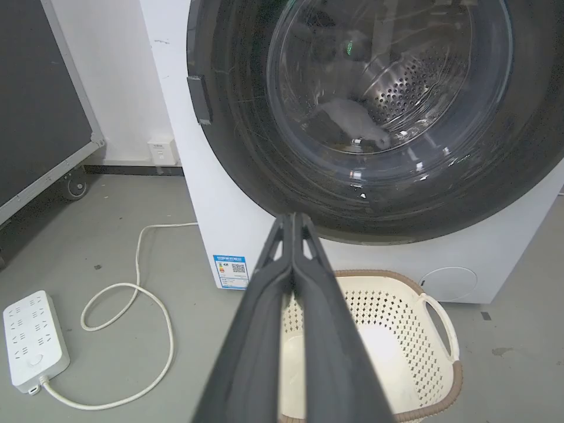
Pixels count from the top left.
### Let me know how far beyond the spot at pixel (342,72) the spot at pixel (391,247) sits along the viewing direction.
Approximately 13.2 centimetres.

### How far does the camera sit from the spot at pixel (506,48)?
Approximately 32.0 centimetres.

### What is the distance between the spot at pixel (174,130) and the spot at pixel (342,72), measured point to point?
Approximately 26.7 centimetres.

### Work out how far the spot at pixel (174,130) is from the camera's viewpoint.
Approximately 44.5 centimetres.

